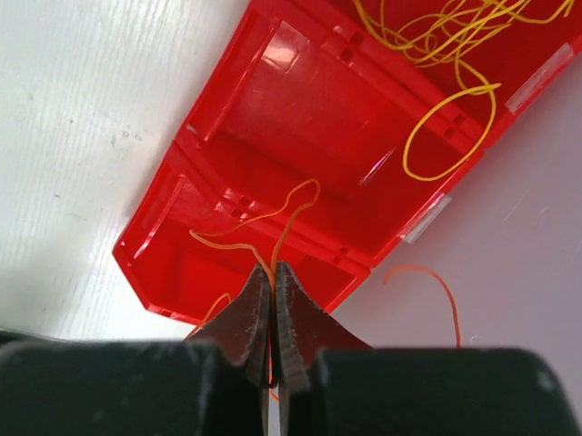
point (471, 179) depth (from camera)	30.4 centimeters.
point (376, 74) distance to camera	23.2 centimeters.
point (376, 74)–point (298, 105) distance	9.1 centimeters.
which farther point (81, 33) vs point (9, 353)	Point (81, 33).
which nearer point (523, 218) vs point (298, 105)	Point (523, 218).
